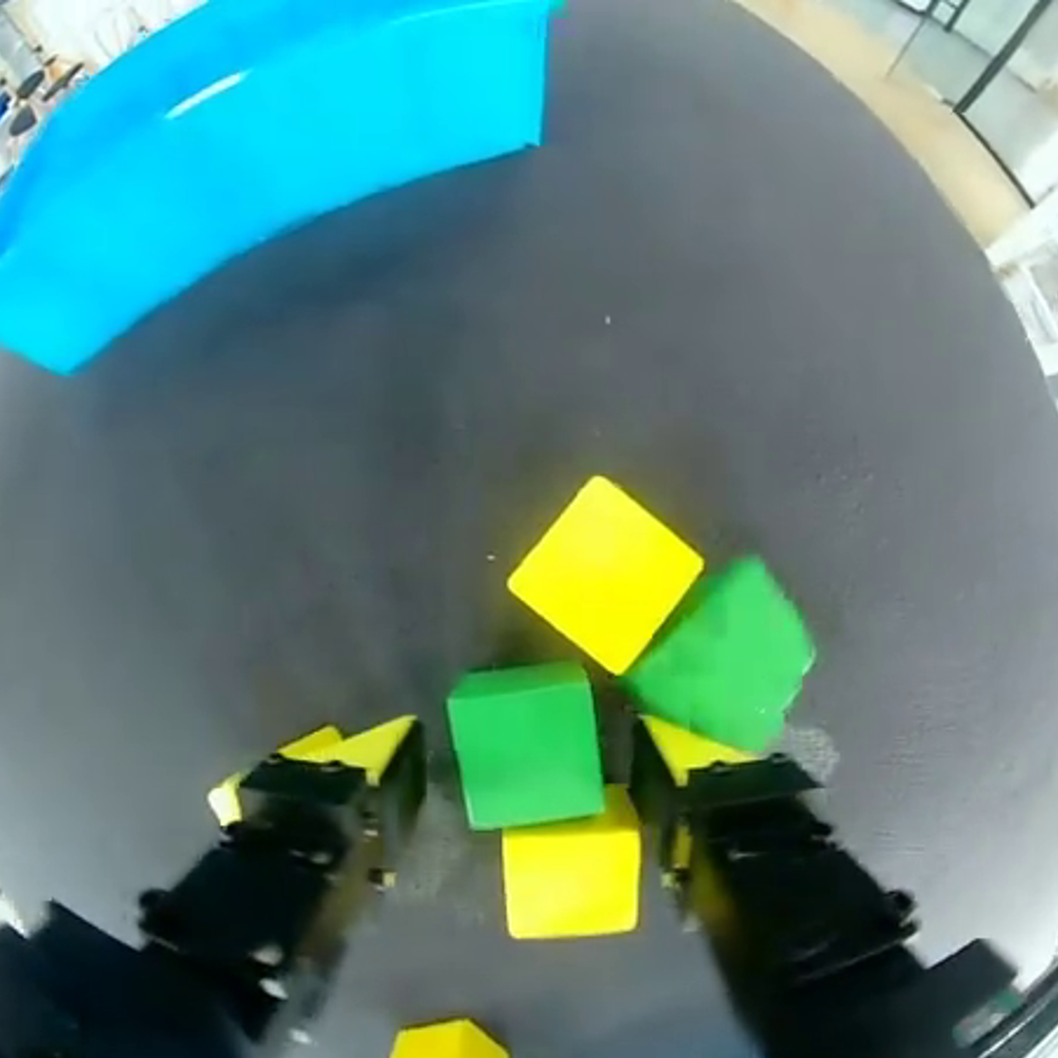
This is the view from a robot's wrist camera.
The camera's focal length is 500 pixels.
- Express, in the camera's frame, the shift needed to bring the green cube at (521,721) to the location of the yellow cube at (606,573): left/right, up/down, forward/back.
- 1.6 centimeters to the right, then 2.9 centimeters up, then 0.3 centimeters forward
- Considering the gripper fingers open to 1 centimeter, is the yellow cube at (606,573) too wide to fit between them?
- Yes
